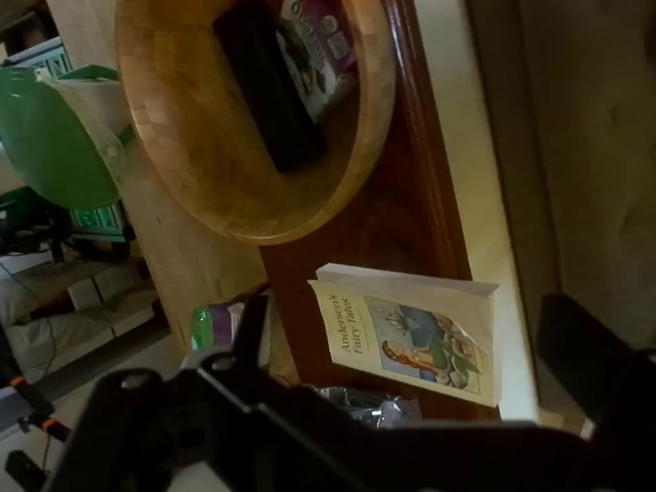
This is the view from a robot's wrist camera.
Give me the range from the camera to the purple-and-white packet @ x=320, y=57. Round it.
Looks like 16 in.
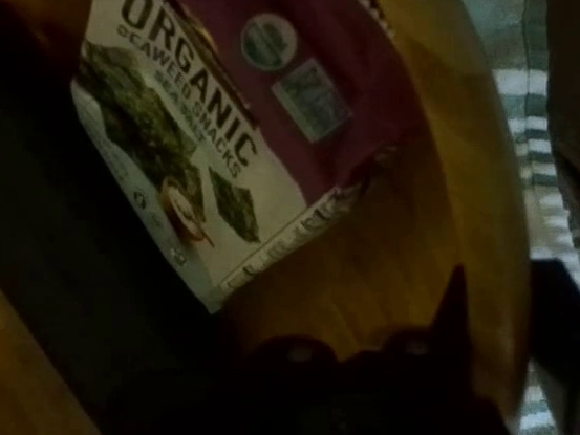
Give me the range from the camera to the surface at x=510, y=77. Round it.
Looks like 14 in.
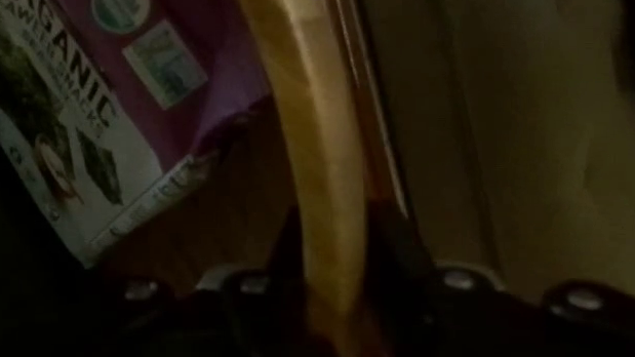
Give me the range from the camera to the surface at x=529, y=120. Round it.
Looks like 27 in.
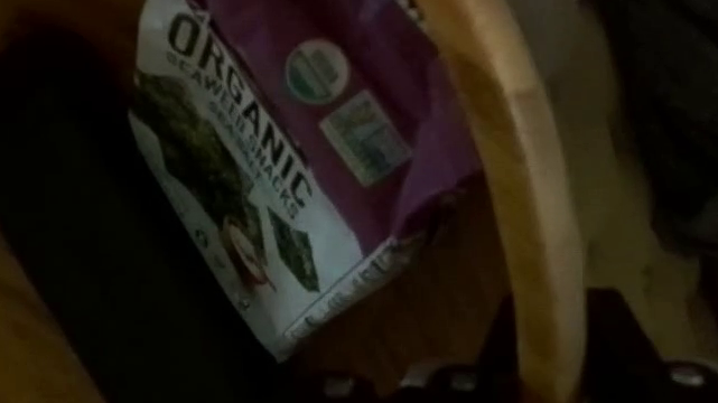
Give me the range from the camera to the surface at x=690, y=314. Round it.
Looks like 37 in.
